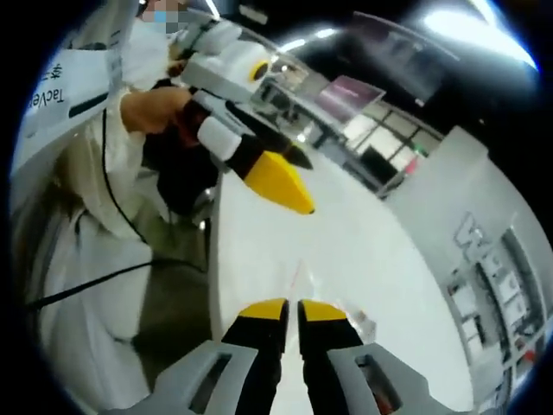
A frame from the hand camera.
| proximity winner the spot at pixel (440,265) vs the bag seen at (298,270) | The bag seen at (298,270). |
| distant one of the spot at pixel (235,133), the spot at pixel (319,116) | The spot at pixel (319,116). |
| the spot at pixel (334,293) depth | 194 mm. |
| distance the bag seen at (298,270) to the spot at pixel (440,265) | 2815 mm. |
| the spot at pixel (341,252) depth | 272 mm. |
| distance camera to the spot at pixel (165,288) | 232 mm. |
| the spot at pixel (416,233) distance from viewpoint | 2246 mm. |
